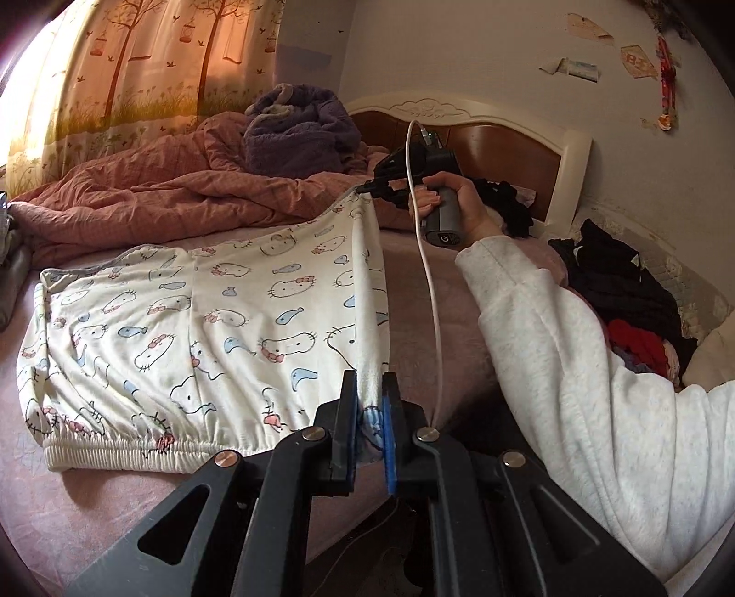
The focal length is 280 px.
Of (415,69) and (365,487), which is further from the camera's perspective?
(415,69)

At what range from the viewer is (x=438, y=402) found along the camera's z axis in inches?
8.67

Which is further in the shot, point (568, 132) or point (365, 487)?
point (568, 132)

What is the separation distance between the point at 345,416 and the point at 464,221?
27.5cm

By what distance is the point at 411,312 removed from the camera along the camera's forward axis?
0.332 metres

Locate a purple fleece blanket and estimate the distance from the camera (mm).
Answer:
[299, 133], 642 mm

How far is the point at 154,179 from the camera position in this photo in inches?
22.79

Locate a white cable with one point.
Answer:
(430, 285)

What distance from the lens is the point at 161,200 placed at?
43.6 centimetres

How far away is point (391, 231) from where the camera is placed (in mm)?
617

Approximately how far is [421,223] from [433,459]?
0.926 feet

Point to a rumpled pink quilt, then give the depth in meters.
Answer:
[152,198], 0.429 meters

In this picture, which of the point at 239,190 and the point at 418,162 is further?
the point at 239,190

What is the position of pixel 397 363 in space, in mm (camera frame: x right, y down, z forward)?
(27, 51, 249)

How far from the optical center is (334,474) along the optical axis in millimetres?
66

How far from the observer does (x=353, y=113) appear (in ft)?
4.362

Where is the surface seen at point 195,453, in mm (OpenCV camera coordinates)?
(-95, 82, 120)

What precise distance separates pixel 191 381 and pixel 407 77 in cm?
156.3

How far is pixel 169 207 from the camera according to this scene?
1.433ft

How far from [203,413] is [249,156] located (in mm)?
772

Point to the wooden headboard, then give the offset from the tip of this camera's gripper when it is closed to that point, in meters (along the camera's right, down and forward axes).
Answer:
(496, 138), offset (0.518, -0.704, 0.759)

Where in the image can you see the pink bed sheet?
(83, 505)
